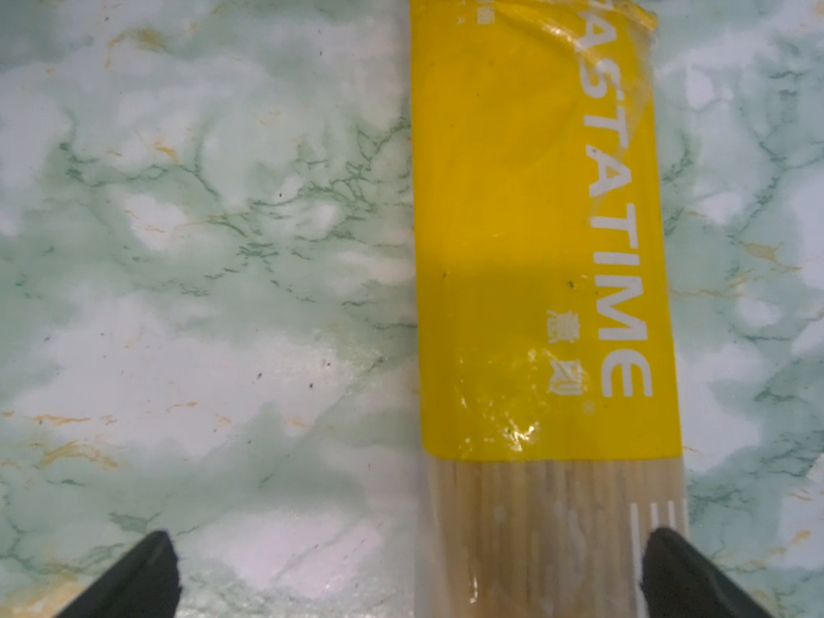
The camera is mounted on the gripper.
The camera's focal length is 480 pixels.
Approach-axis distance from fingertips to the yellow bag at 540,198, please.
Approximately 2.9 in.
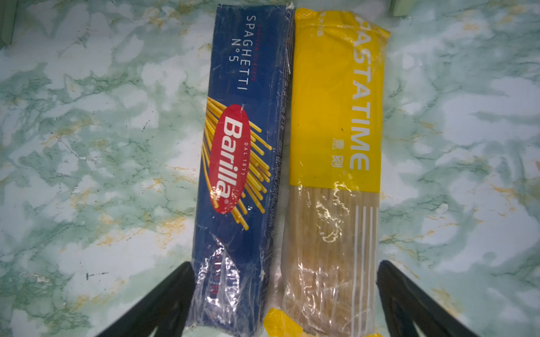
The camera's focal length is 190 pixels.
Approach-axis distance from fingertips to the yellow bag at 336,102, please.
Approximately 3.8 in.
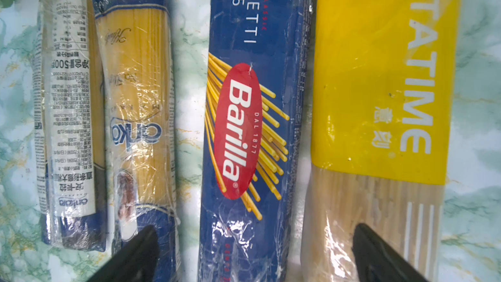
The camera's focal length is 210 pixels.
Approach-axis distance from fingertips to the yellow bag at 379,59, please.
Approximately 2.4 in.
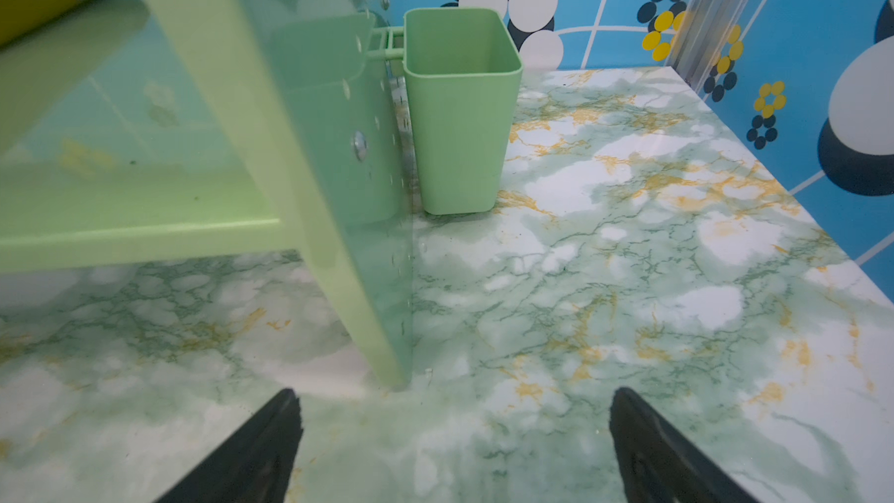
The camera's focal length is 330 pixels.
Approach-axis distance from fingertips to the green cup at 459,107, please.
Approximately 4.6 in.
